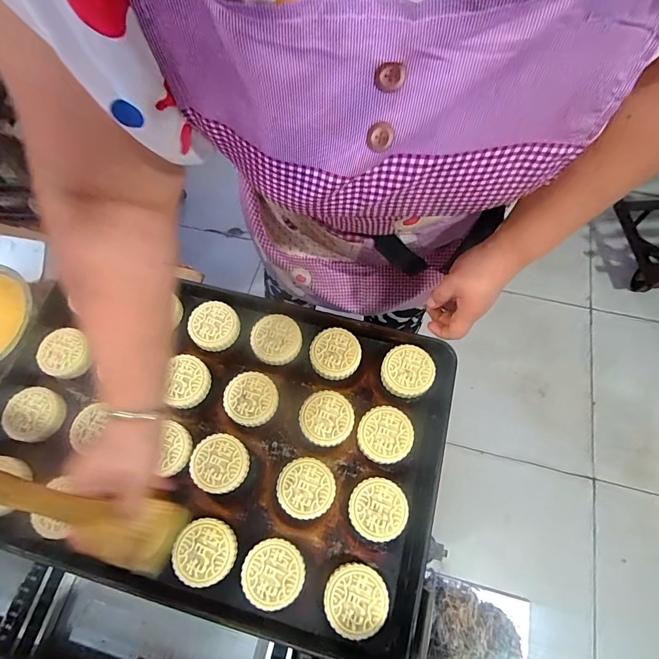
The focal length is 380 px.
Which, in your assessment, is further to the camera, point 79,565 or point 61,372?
point 61,372

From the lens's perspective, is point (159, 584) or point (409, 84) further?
point (159, 584)

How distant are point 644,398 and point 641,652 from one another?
29.18 inches

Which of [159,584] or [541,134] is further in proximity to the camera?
[159,584]

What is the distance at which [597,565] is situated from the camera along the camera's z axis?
1.020m

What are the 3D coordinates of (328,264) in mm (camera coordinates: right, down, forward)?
(-4, -106, 674)

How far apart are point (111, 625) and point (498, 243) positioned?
0.632 meters

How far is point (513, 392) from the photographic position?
4.088 ft

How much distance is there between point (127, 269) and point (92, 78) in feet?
0.538

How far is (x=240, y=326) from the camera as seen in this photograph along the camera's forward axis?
1.860 feet

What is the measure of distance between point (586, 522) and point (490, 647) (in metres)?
0.907

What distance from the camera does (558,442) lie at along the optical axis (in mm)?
1179

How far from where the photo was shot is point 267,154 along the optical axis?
0.267 meters

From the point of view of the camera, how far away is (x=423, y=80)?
0.704ft

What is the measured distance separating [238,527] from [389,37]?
0.483 meters

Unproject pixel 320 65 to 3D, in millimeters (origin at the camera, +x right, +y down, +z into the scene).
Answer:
(-5, -134, 212)

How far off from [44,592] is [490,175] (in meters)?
0.630

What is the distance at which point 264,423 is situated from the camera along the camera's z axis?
0.509 meters

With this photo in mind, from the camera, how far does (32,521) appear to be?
16.74 inches

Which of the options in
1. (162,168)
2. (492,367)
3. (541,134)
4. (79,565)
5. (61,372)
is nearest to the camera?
(541,134)

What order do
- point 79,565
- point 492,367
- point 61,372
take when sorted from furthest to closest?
point 492,367
point 61,372
point 79,565

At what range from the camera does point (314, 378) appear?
21.43 inches

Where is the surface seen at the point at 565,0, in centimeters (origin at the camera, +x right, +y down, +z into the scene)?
(10.2, -14.1, 18.6)
